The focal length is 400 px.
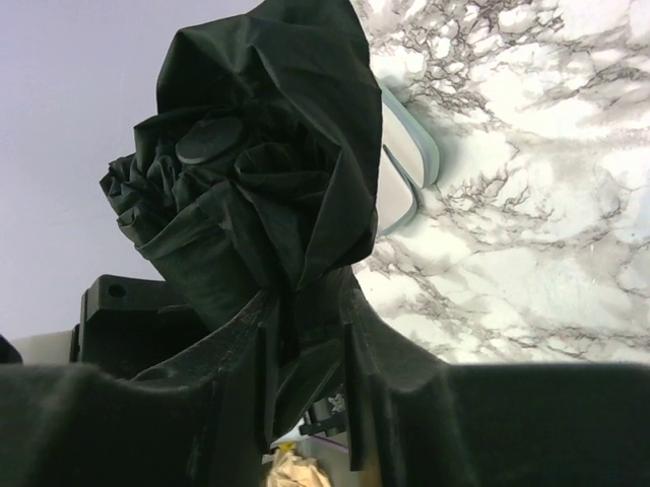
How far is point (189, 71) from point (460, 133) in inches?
14.38

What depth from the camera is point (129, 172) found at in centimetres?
12.4

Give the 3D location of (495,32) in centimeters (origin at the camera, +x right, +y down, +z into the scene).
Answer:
(16.0, -20.4, 37.8)

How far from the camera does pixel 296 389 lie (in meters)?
0.198

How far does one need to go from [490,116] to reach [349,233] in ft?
1.098

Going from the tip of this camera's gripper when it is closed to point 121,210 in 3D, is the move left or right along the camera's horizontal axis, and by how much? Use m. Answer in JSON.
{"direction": "left", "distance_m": 0.055}

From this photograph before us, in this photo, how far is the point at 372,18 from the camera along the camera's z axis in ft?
1.768

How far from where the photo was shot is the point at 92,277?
61.4 cm

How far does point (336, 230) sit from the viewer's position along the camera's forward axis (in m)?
0.120

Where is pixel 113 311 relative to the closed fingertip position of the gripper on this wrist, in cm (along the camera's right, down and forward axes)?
(-9.2, 1.1, 3.1)

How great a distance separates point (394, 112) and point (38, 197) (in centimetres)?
50.7

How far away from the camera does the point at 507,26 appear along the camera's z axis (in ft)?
1.200

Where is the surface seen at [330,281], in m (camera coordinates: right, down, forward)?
(0.001, 0.015, 0.165)

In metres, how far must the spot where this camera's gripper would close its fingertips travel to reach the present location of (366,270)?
0.465

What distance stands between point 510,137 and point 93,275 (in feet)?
1.985

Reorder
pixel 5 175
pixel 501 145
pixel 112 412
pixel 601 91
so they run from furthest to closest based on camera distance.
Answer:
pixel 5 175 → pixel 501 145 → pixel 601 91 → pixel 112 412

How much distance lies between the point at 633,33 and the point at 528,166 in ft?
0.386

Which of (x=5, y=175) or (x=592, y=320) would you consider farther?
(x=5, y=175)

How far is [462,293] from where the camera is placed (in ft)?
1.459

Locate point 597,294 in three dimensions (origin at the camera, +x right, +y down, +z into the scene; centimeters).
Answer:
(21.8, 4.0, 31.9)

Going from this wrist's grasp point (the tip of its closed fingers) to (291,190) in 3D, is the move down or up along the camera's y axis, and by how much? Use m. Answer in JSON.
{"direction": "up", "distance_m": 0.036}

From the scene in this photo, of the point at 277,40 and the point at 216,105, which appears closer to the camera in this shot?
the point at 277,40

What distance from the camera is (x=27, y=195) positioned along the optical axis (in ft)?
1.818

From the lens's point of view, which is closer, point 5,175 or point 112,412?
point 112,412

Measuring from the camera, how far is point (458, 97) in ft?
1.388

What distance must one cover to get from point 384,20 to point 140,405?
1.883ft

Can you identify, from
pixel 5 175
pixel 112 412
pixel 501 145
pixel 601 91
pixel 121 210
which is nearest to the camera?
pixel 112 412
